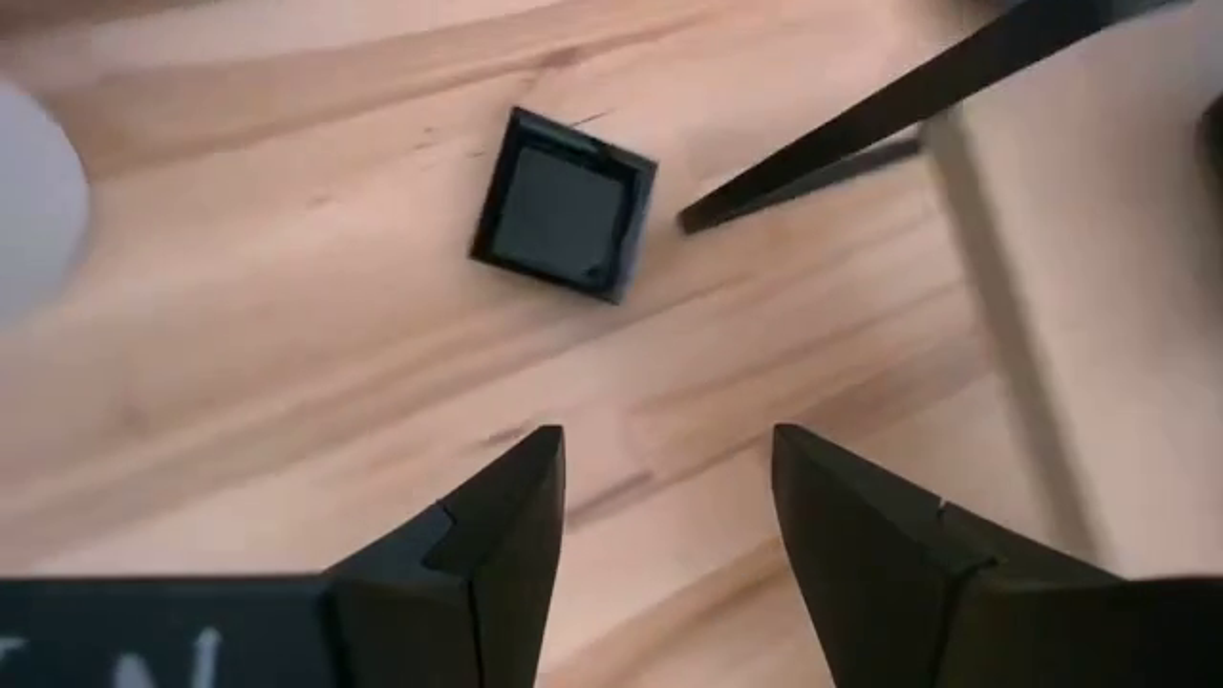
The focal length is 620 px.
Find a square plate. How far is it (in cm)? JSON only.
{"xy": [558, 232], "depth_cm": 25.1}
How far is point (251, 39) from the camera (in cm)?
22.3
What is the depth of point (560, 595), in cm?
24.8
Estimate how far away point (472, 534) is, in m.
0.067
